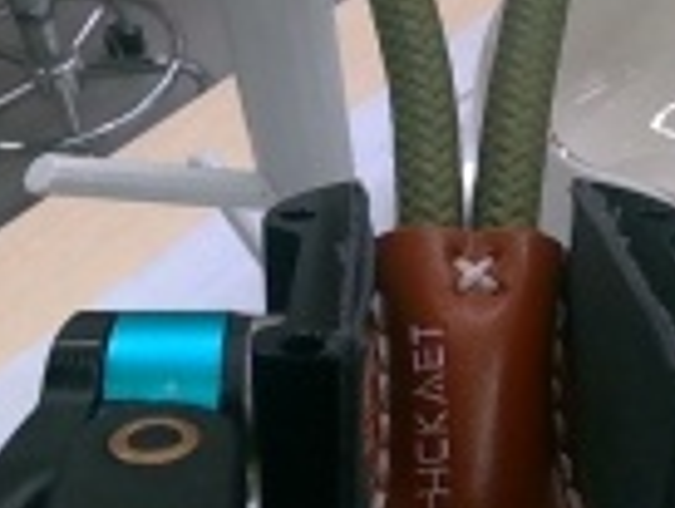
what is distance of the spot at pixel (x=436, y=71) to the camera
Roughly is fine. Answer: Looks like 11 cm.
what is distance of the spot at pixel (x=160, y=32) to the camera
Roughly is fine. Answer: Looks like 155 cm.
what is distance of the keychain at pixel (x=465, y=392) to the camera
Roughly is fine. Answer: Looks like 10 cm.
what is distance of the short peg at pixel (x=145, y=180) to the camera
Roughly is fine. Answer: Looks like 19 cm.
what is distance of the spot at pixel (x=495, y=357) to the camera
Roughly is fine. Answer: Looks like 10 cm.
what is distance of the spot at pixel (x=431, y=130) to the camera
Roughly is fine. Answer: Looks like 11 cm.
